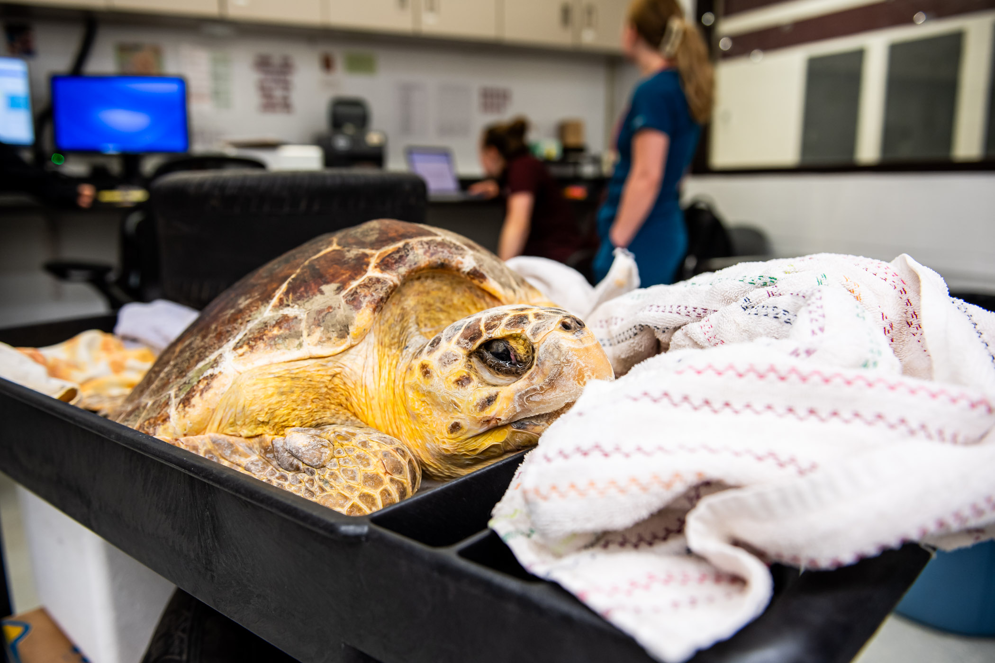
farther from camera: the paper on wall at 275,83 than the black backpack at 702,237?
Yes.
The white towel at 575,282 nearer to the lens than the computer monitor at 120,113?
Yes.
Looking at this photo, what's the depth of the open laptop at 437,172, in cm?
376.9cm.
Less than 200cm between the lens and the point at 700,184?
No.
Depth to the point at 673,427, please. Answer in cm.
101.5cm.
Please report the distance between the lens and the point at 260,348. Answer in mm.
1222mm.
